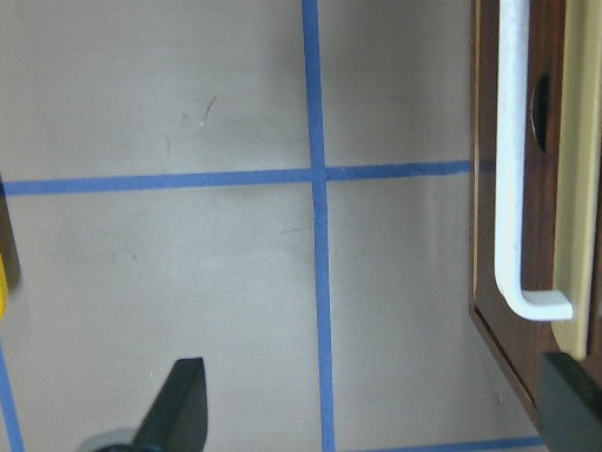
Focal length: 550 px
Relative to the gripper's current aim, how far over and up or down is the white handle at pixel (514, 122)? Measure in m. Use signs: + is right and down. -> (0.063, -0.070)
What is the depth gap between the gripper fingertips and the white handle at pixel (514, 122), along the approach direction only? Measure in m. -> 0.069
